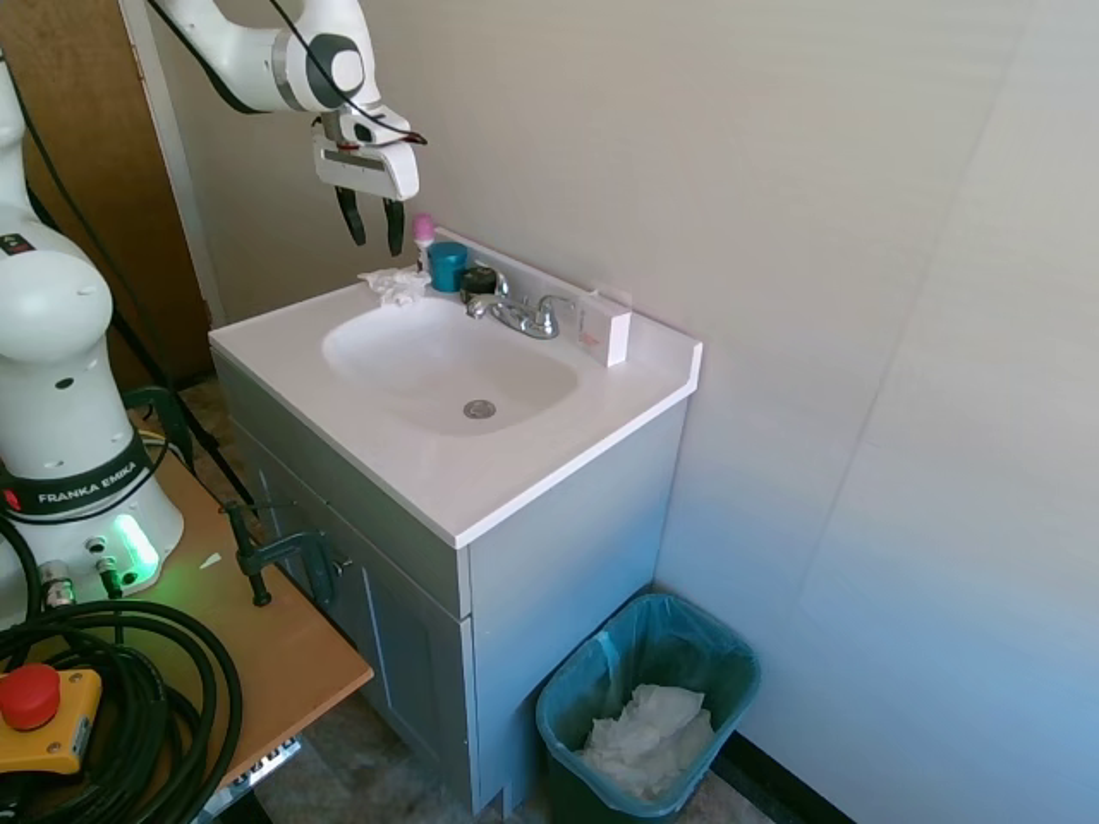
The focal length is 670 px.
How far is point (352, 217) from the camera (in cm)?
105.7
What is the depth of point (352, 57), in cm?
84.2
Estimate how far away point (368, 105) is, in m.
0.919
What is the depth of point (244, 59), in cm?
81.2
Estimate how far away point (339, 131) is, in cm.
92.5
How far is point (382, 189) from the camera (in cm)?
96.5
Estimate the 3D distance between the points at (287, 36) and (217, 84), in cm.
11.5
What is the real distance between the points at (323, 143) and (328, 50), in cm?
20.7
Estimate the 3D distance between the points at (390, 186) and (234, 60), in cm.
23.4
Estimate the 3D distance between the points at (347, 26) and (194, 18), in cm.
18.1
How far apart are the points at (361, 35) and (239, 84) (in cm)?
17.1
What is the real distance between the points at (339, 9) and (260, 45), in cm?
11.3
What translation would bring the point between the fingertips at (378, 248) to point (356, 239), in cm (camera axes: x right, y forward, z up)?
-3.8, 0.9, 1.6
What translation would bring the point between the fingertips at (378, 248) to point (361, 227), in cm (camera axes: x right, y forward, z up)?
-3.0, 1.0, 3.5
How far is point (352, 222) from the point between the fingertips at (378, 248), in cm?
5.6
